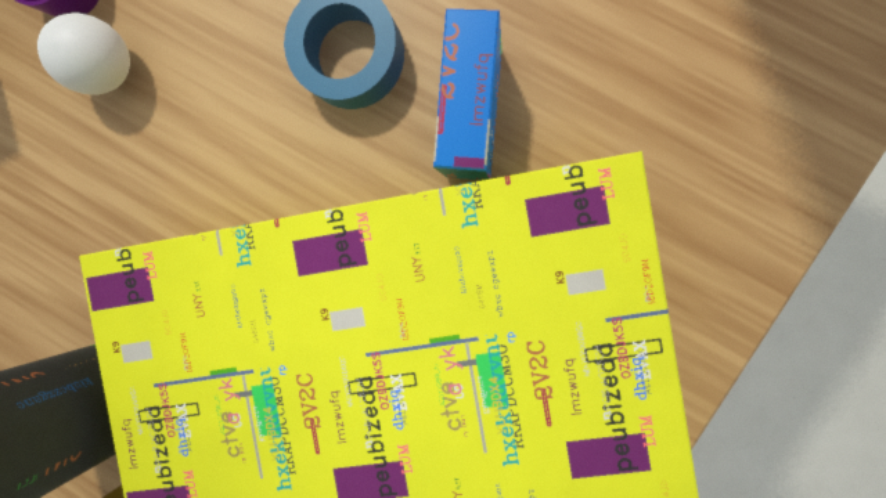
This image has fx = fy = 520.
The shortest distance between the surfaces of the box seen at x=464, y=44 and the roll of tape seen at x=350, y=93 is 1in.
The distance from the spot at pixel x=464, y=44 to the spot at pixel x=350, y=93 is 2in.
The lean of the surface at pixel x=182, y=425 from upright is 90°.
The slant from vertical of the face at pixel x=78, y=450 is 0°.
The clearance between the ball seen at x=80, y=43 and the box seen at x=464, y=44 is 6in.
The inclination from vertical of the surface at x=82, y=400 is 0°.
